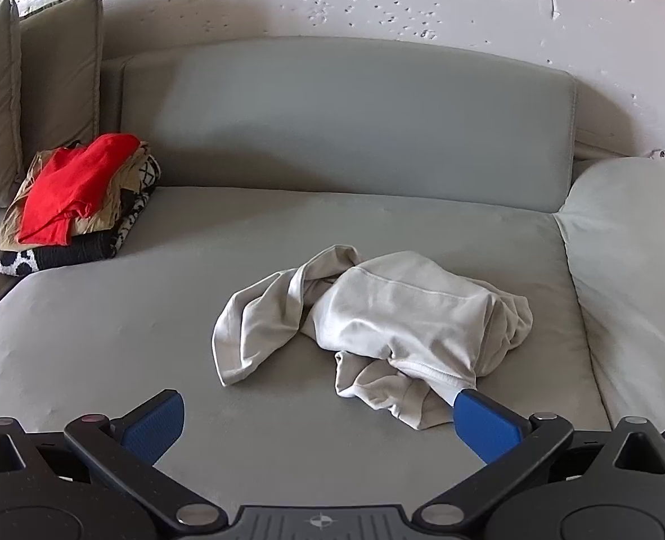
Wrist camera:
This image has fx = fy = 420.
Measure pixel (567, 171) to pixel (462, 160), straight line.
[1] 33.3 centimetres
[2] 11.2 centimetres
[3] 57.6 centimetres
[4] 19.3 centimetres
[4]
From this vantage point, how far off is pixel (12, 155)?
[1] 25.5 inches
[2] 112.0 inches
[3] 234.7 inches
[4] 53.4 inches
[1]
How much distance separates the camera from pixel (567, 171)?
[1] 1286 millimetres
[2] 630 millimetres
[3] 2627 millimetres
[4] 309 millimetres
[2]
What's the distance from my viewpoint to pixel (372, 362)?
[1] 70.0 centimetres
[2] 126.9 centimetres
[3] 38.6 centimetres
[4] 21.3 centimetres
[3]
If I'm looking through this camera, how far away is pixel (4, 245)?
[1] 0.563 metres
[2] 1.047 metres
[1]
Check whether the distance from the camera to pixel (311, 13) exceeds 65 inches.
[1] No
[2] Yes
[1]
